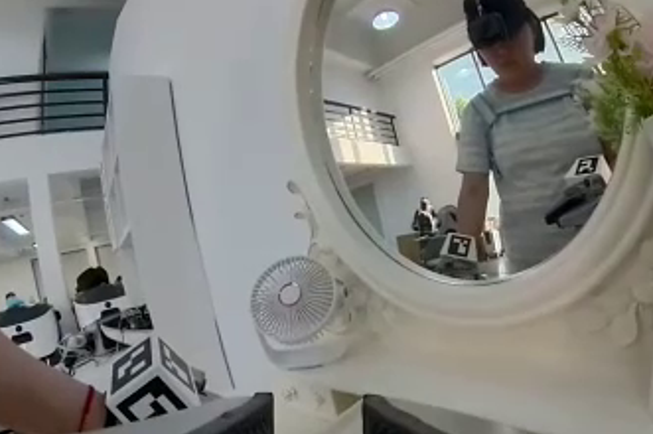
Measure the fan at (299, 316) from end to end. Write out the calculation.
Real size ≈ 18.3 cm
Edge pixels: (299, 257), (299, 367)
Apparent size = 367 - 257 = 110 px
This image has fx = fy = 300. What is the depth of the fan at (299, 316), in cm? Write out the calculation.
Depth = focal length × real size / apparent size = 300 × 18.3 / 110 = 49.9 cm
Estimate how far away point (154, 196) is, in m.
1.089
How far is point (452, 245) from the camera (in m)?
0.397
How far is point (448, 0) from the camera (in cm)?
32.4
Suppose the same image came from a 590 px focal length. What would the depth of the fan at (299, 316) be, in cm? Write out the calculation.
Depth = focal length × real size / apparent size = 590 × 18.3 / 110 = 98.2 cm
